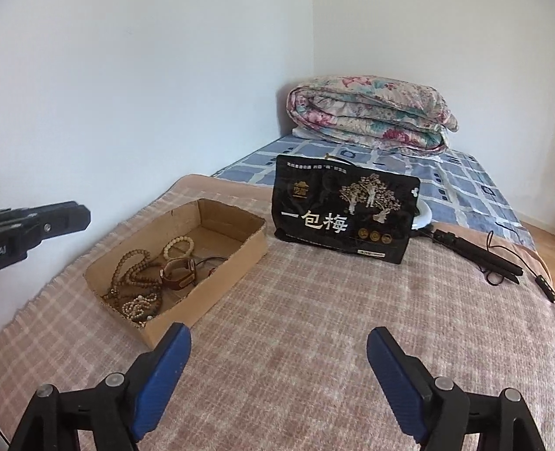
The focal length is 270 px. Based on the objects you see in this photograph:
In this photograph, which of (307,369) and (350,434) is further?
(307,369)

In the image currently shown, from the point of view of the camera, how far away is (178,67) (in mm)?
584

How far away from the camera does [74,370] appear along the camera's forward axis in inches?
9.45

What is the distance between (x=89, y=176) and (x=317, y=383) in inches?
21.42

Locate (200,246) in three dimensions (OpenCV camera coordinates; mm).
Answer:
(-134, 35, 454)

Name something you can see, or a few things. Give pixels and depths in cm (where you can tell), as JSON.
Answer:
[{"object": "folded floral quilt", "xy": [374, 114], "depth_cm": 101.8}, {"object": "black snack bag", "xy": [346, 214], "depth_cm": 42.6}, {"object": "cream bead bracelet", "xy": [178, 246]}, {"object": "shallow cardboard box", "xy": [230, 267], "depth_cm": 35.1}]

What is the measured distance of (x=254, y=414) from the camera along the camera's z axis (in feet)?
0.725

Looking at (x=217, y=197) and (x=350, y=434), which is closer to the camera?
(x=350, y=434)

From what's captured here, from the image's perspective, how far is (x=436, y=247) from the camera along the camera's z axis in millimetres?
456

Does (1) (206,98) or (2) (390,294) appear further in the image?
(1) (206,98)

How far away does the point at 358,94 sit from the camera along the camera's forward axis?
0.975 metres

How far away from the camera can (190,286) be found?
376 mm

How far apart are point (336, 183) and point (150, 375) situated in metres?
0.388

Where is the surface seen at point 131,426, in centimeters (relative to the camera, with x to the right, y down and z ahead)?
(-4.1, 5.5, 5.1)

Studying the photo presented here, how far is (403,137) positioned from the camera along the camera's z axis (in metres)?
1.013

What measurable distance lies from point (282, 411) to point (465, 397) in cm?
22.2

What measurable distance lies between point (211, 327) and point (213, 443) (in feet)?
0.499

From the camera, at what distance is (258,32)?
0.843 meters
